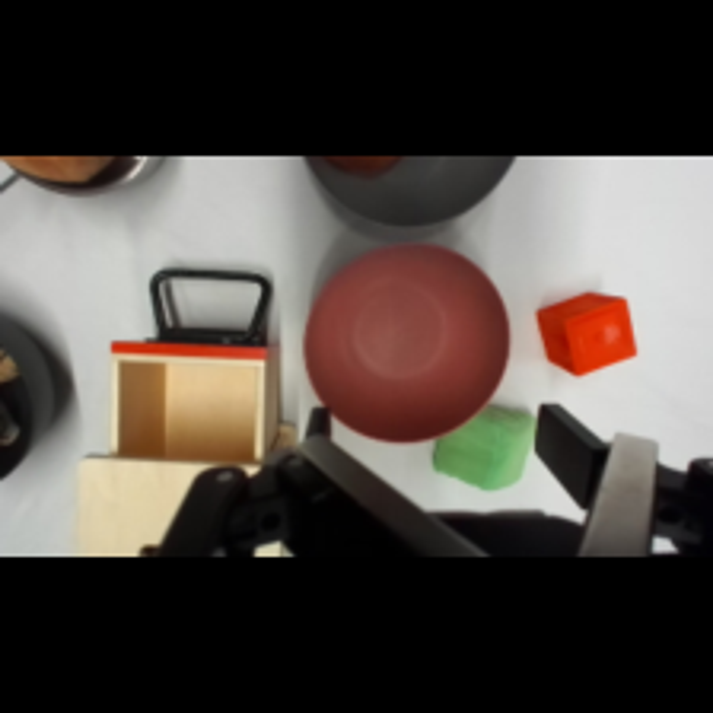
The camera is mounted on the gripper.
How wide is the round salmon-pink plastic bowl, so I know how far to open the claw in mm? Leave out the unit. 172
